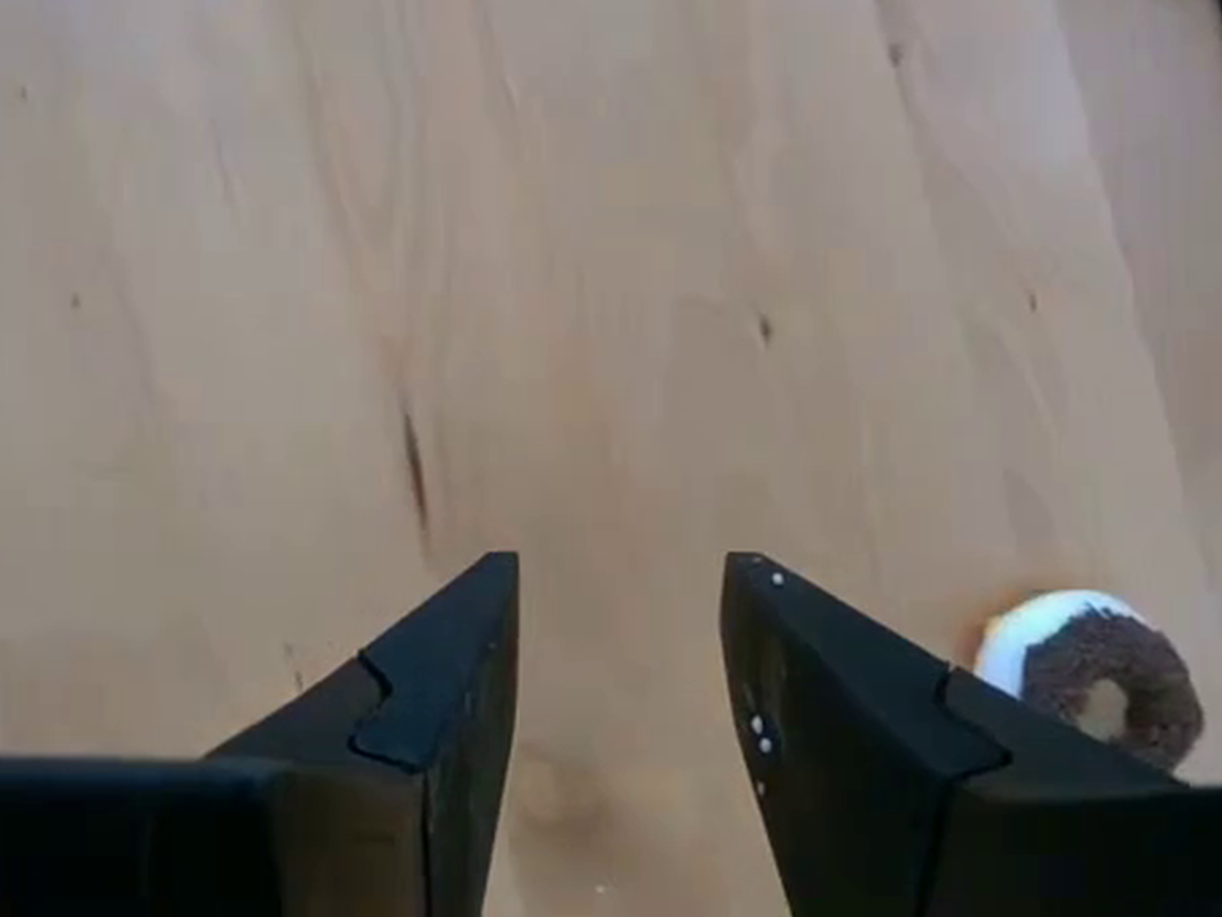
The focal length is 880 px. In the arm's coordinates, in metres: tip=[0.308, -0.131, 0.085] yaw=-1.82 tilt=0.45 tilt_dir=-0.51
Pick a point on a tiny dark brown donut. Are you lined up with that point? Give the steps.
Tiny dark brown donut: at (1088, 677)
Going straight down, the gripper lands at: (525, 560)
Gap right in the image ≈ 0.128 m
Gap up in the image ≈ -0.027 m
Image right, in the arm's axes = (cos(yaw), sin(yaw)) = (cos(-1.82), sin(-1.82)) = (-0.247, -0.969)
Image up, in the arm's axes = (-sin(yaw), cos(yaw)) = (0.969, -0.247)
Move = gap right × image right + gap up × image up = 0.128 × (-0.247, -0.969) + (-0.027) × (0.969, -0.247) = (-0.058, -0.117) m
New position = tip + move = (0.308, -0.131) + (-0.058, -0.117) = (0.250, -0.248) m
Distance to move = √((-0.058)² + (-0.117)²) = 0.131 m
Lined up (within 0.02 m)? 0.131 ≥ 0.02, so no
